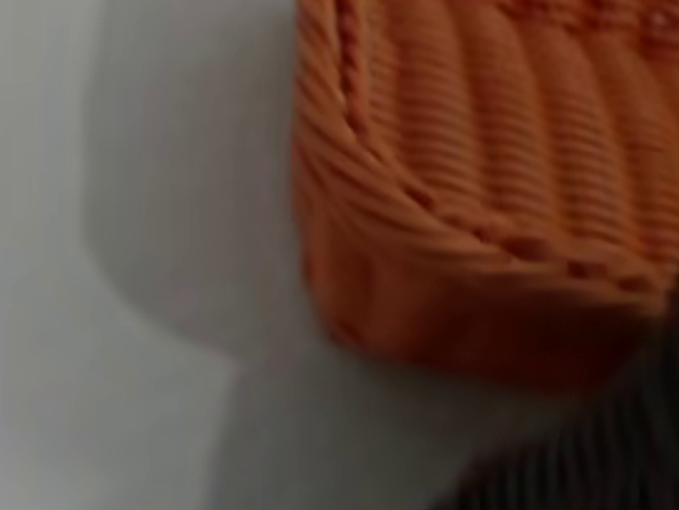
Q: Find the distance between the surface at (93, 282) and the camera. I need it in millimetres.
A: 387 mm
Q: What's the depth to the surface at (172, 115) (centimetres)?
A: 42.5 cm
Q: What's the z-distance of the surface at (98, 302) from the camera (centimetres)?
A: 38.4 cm
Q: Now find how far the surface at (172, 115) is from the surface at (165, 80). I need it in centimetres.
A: 1.3 cm
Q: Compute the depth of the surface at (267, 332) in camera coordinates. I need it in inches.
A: 15.7 in
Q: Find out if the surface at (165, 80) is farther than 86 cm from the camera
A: no
